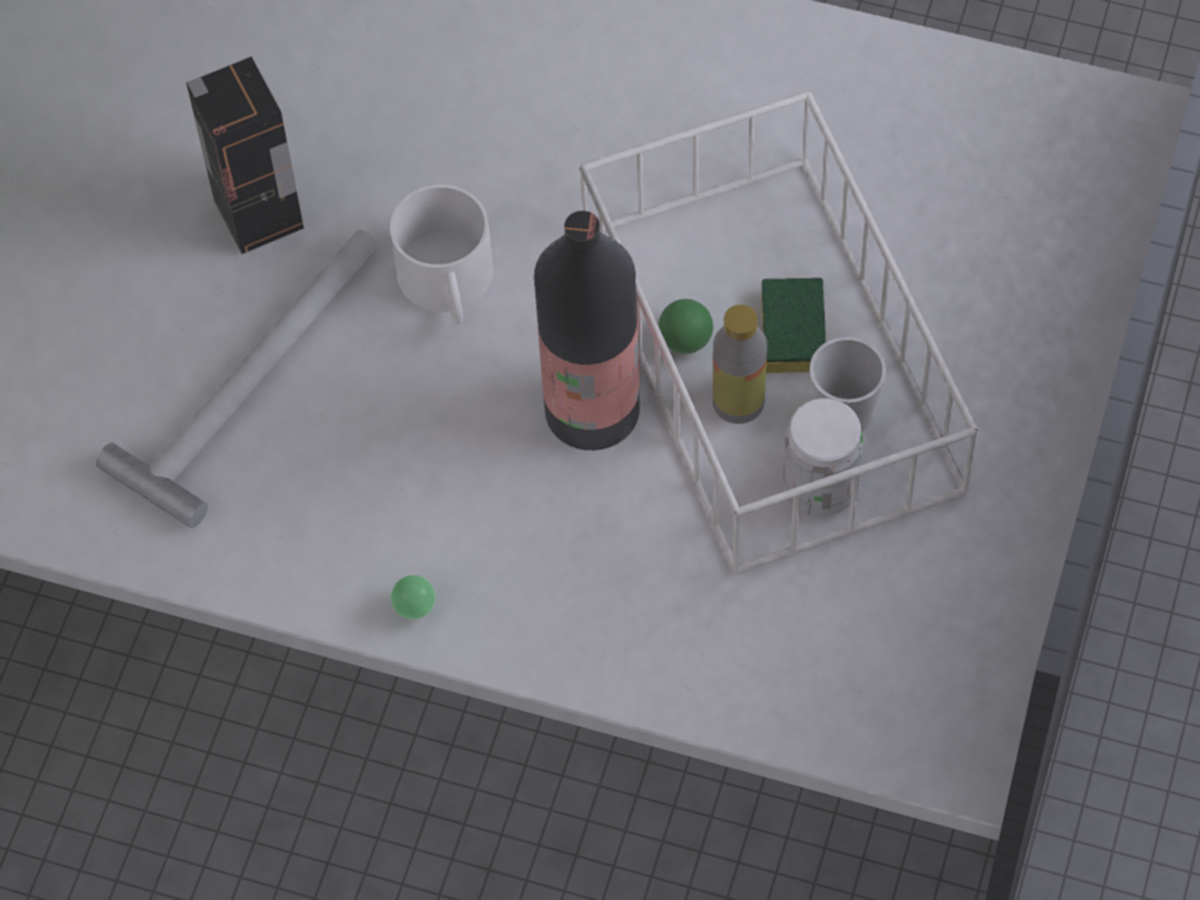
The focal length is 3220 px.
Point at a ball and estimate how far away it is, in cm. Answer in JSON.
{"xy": [686, 326], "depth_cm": 295.2}
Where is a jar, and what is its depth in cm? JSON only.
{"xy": [822, 454], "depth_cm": 281.7}
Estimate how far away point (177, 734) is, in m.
3.687
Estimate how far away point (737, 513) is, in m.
2.779
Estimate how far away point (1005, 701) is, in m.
2.815
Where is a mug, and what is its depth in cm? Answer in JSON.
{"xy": [442, 249], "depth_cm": 305.1}
